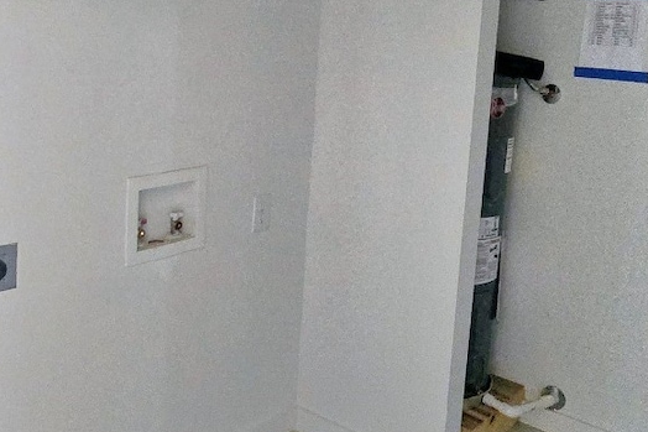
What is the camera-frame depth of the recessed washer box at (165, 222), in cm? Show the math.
Edge pixels: (164, 172), (164, 257)
Real span across the line of sight ≈ 24.9 cm
Span in pixels = 257 - 172 = 85 px
Focal length ≈ 720 px
Distance from the camera = focal length * real span / span in pixels = 720 * 24.9 / 85 = 210.9 cm
